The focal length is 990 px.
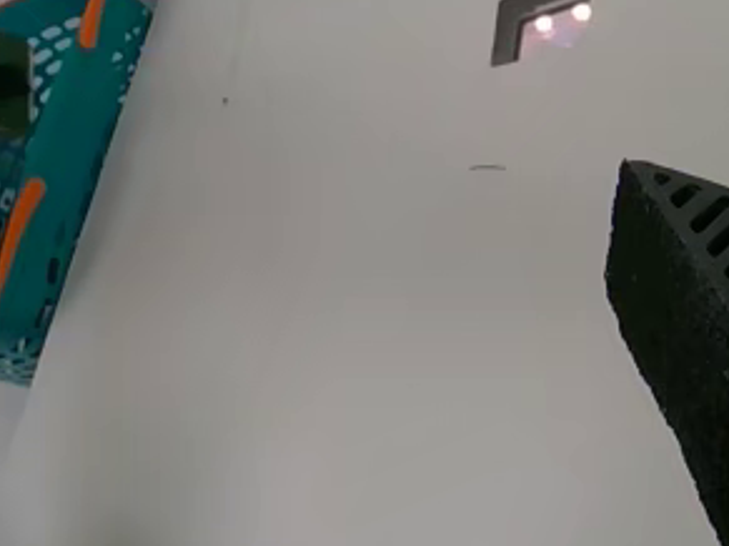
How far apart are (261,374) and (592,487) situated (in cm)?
22.4

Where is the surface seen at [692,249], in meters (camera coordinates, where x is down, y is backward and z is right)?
(-0.002, -0.100, 0.033)

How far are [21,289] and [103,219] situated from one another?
8.2 cm

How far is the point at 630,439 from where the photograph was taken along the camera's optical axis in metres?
0.443

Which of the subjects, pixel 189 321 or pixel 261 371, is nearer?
pixel 261 371

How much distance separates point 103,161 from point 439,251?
0.366 m

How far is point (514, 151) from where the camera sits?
546 mm

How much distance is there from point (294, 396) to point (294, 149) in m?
0.178

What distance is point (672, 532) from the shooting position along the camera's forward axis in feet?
1.368

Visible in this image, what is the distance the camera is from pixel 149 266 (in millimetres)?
707

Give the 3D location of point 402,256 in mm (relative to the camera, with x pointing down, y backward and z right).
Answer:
(-10, -565, 21)

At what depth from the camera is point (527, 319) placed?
0.498 m

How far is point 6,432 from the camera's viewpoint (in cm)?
89.9

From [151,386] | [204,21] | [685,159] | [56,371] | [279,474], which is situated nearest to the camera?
[685,159]

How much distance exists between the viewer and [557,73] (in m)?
0.549

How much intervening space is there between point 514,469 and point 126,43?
1.742 feet

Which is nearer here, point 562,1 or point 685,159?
point 685,159

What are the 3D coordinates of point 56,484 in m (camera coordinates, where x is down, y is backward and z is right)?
(0.143, -0.671, -0.209)

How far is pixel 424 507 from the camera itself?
49.3 cm

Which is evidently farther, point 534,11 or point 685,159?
point 534,11

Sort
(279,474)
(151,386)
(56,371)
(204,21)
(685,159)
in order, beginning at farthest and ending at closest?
(204,21) → (56,371) → (151,386) → (279,474) → (685,159)

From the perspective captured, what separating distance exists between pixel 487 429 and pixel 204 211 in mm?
294

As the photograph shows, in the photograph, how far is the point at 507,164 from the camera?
0.545 m
